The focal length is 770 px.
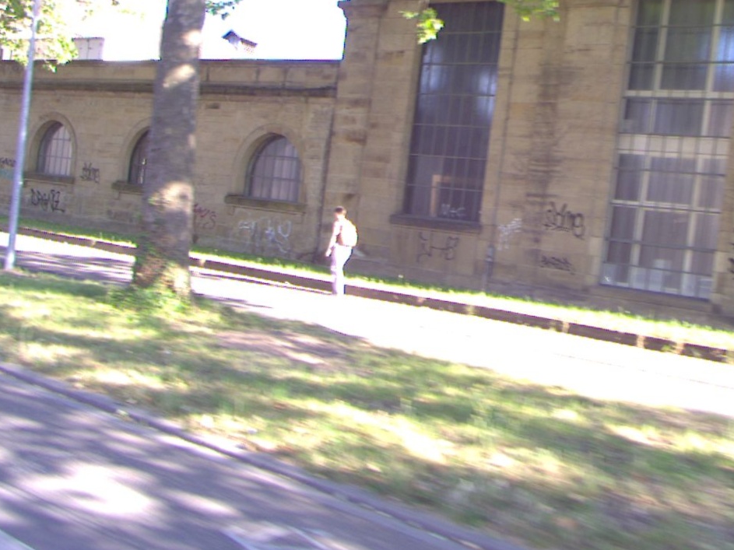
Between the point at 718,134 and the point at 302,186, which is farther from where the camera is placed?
the point at 302,186

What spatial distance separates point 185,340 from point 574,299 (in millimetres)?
9731

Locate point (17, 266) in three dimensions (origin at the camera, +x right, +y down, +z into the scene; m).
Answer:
(-6.54, -0.17, 15.98)

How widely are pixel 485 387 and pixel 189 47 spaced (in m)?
5.97

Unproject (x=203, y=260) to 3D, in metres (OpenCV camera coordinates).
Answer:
(-3.67, -0.34, 18.61)

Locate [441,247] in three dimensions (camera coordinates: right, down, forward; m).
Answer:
(1.83, -0.64, 18.53)

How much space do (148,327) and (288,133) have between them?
13398 millimetres

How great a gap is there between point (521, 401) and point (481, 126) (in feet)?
39.8

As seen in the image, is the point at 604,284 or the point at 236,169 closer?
the point at 604,284

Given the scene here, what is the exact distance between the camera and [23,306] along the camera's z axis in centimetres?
1007

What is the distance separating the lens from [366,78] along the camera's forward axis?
20064 millimetres

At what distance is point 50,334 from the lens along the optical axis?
8.65 meters

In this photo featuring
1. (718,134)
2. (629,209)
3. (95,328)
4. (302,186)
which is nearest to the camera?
(95,328)

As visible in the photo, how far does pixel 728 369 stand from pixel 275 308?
725 centimetres

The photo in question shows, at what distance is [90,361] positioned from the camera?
7663mm

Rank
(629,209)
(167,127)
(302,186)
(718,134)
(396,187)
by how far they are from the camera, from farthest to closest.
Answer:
(302,186) > (396,187) > (629,209) > (718,134) > (167,127)

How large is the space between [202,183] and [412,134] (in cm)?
735

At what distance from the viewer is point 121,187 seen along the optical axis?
85.3ft

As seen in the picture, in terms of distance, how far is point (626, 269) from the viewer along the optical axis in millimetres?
15903

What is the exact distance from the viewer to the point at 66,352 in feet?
26.2

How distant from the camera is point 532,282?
1700 centimetres

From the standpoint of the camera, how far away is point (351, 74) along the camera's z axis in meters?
20.4

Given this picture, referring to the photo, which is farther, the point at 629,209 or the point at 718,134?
the point at 629,209
